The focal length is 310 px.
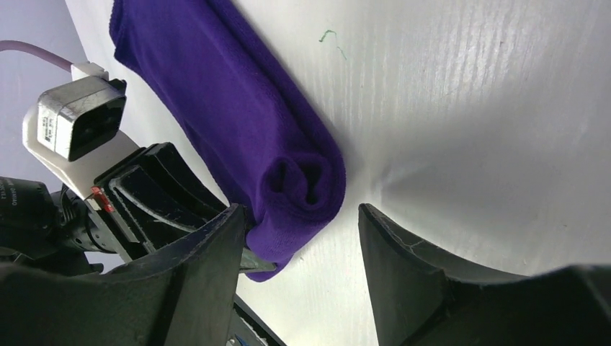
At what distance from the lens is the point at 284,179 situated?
0.169 meters

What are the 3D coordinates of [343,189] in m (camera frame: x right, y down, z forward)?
(0.021, 0.008, 0.166)

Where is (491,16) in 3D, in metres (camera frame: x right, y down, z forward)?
(0.056, -0.047, 0.093)

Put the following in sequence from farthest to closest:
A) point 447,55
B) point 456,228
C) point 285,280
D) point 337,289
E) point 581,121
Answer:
point 285,280 → point 337,289 → point 456,228 → point 447,55 → point 581,121

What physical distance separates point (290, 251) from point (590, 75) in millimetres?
157

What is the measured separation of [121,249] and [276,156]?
0.447 ft

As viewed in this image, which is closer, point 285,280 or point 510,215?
point 510,215

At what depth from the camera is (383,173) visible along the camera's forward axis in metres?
0.146

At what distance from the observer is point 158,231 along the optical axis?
21.8cm

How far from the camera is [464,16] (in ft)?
0.321

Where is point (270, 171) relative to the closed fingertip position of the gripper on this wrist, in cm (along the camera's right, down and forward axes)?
(-1.7, -1.8, 2.1)

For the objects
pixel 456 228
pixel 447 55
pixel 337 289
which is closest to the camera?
pixel 447 55

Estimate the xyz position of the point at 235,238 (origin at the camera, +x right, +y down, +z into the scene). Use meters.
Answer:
(-0.028, 0.026, 0.127)

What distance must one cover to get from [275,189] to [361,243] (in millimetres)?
55

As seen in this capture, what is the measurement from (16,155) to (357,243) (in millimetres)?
705

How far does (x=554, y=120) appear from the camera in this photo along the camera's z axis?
0.090 metres

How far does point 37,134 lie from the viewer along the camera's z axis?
18.9cm

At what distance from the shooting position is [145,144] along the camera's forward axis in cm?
46.4

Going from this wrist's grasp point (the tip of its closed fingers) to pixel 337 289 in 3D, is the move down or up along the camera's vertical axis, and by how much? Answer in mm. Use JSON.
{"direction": "down", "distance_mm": 63}

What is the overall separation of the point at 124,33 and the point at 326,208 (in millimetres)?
269

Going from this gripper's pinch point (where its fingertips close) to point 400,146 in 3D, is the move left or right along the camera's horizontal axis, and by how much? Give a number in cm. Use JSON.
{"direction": "right", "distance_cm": 4.3}

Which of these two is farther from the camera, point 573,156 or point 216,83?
point 216,83

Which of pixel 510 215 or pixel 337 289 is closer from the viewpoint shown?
pixel 510 215

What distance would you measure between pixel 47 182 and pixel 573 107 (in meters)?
0.804

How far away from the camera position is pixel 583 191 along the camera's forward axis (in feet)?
0.300

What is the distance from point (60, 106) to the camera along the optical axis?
0.172m

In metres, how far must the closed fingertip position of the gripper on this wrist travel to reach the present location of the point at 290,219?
0.019
